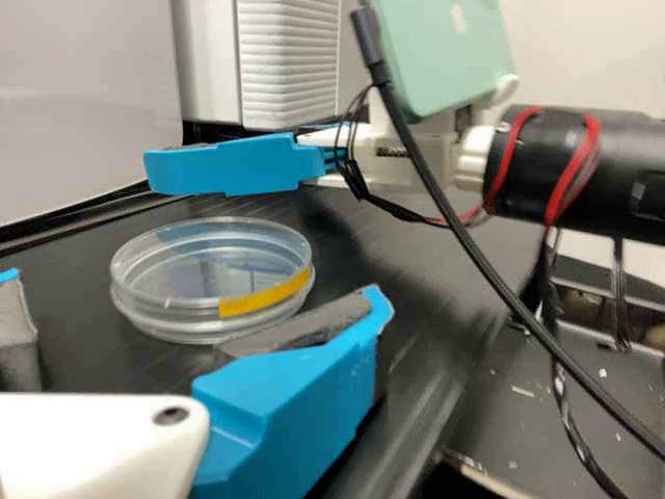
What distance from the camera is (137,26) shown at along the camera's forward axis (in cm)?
30.7

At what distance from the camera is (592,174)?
17.5cm

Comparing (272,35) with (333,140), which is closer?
(333,140)

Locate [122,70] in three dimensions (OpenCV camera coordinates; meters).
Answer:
(-0.134, -0.114, 0.305)

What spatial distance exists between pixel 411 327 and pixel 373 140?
88 millimetres

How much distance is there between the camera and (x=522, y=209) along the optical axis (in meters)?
0.194

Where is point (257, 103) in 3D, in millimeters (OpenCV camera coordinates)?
(-55, -110, 363)

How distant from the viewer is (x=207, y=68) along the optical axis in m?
0.356

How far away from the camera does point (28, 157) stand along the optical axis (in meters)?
0.265

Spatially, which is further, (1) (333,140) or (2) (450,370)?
(1) (333,140)

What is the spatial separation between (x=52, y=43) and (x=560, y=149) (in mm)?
266

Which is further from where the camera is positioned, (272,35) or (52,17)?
(272,35)

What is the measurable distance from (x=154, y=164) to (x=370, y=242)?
0.122 m

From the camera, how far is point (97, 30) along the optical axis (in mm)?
281

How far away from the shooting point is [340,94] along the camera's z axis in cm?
46.2

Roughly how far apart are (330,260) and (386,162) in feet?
0.186

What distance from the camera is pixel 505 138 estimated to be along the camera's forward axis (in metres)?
0.189

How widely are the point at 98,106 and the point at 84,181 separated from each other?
1.88 inches

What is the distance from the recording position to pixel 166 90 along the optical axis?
1.125 feet

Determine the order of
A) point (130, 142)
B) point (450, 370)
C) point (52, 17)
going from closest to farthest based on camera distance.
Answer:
point (450, 370) < point (52, 17) < point (130, 142)

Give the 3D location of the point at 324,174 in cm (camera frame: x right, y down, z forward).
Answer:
(-0.2, -3.6, 23.5)

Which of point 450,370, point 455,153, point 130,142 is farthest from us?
point 130,142

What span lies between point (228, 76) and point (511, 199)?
0.811 feet
